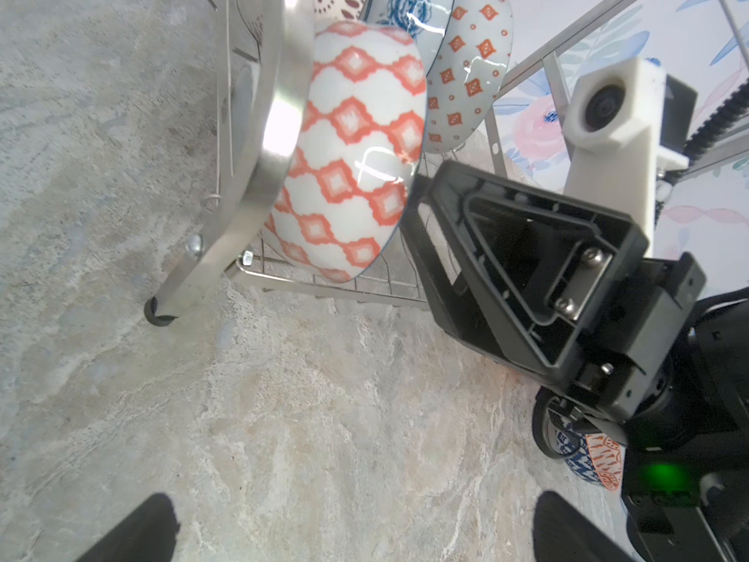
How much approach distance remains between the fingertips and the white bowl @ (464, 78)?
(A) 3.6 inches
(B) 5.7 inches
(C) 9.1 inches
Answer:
(C) 9.1 inches
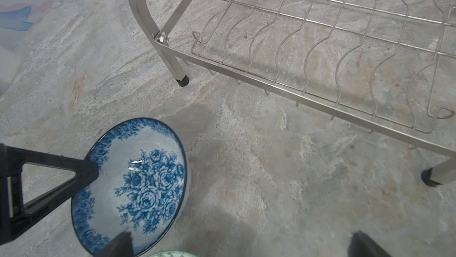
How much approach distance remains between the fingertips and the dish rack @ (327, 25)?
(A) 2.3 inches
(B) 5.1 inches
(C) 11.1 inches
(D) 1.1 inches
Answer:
(C) 11.1 inches
